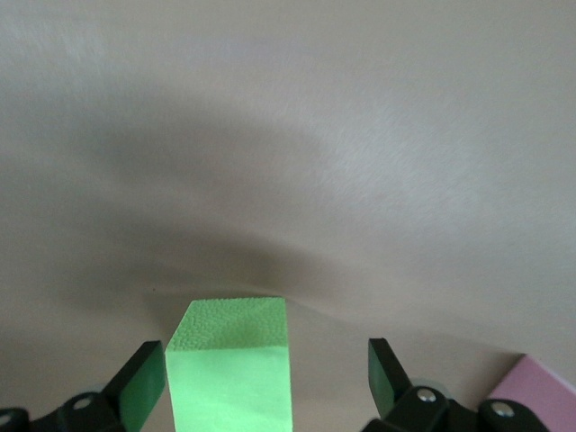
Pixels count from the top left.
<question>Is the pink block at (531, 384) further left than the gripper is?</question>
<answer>No</answer>
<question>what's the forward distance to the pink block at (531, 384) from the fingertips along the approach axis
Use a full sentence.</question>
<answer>The axial distance from the jaws to the pink block at (531, 384) is 53 millimeters.</answer>
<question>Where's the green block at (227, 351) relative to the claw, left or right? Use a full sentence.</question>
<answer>With respect to the fingers, the green block at (227, 351) is located on the left.</answer>
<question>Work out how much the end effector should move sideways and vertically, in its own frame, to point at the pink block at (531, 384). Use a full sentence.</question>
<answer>Move the gripper 168 millimeters to the right and 56 millimeters down.</answer>
